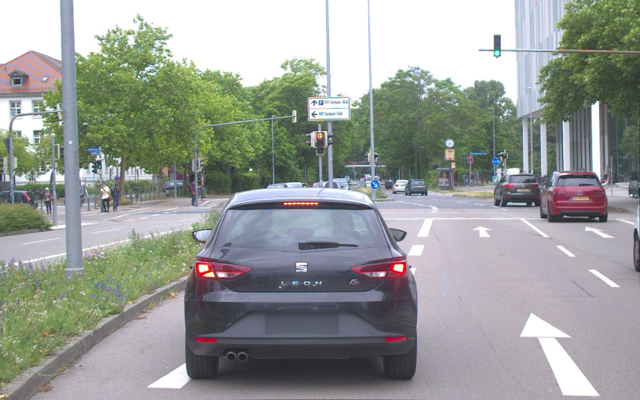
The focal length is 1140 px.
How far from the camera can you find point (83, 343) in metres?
9.24

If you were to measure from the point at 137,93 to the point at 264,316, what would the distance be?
68.9 meters

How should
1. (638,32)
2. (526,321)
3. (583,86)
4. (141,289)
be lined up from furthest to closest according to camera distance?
(583,86) > (638,32) > (141,289) > (526,321)

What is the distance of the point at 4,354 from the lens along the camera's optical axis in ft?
27.6

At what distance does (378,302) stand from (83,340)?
11.4ft

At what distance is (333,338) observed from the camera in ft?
24.9

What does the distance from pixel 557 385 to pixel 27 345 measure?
4.04m

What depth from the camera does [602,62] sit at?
45395mm

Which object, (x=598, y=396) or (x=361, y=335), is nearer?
(x=361, y=335)

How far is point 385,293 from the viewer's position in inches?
302

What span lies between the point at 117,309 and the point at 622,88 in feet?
126

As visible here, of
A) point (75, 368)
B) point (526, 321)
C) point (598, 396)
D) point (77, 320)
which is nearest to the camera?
point (598, 396)

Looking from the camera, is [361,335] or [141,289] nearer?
[361,335]

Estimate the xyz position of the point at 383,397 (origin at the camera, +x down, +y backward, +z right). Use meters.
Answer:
(1.43, -8.13, 0.47)

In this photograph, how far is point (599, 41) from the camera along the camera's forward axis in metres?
47.7

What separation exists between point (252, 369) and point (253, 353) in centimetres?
30

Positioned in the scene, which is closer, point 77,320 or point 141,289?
point 77,320

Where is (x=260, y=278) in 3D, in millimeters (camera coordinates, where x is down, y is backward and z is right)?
(543, -7591, -380)

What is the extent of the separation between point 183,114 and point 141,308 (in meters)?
65.9

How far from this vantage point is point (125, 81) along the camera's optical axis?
249 feet

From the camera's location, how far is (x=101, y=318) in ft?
36.0

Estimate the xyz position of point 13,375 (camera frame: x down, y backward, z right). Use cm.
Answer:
(119, -758, -202)

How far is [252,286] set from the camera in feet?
24.8
